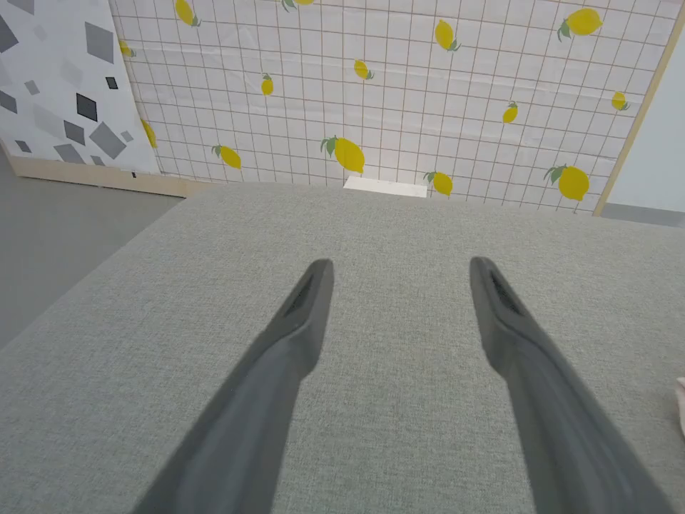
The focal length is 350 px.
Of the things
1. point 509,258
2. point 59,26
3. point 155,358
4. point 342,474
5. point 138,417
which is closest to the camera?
point 342,474

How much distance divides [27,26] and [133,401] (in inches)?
46.22

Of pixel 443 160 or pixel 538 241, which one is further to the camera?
pixel 443 160

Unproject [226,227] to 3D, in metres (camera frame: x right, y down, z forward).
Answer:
(-0.121, -0.032, 0.385)

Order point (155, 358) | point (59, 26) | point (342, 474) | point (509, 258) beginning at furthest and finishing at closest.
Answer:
point (59, 26) → point (509, 258) → point (155, 358) → point (342, 474)

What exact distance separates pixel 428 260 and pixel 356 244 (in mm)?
73

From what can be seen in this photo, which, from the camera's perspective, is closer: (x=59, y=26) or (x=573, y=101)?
(x=573, y=101)

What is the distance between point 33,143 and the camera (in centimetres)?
116.6

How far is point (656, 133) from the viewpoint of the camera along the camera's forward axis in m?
0.857

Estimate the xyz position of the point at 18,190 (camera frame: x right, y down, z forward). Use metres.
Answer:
(-1.073, -0.223, 1.239)

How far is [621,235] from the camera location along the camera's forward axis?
356mm

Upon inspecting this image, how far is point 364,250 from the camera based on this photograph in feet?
1.100

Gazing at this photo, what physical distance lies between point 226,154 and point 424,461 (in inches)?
39.22

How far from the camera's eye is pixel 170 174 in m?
1.109

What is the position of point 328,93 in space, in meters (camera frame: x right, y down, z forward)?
(-0.033, -0.403, 0.845)

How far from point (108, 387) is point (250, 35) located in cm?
82.4

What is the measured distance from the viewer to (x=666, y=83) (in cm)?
77.7

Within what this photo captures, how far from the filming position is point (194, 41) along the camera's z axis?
0.845m

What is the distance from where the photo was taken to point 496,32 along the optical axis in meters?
0.681

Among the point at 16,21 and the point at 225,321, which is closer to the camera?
the point at 225,321

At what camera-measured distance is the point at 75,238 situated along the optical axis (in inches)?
40.97

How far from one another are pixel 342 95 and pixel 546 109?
0.487 meters

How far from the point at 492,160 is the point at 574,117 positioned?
0.680ft
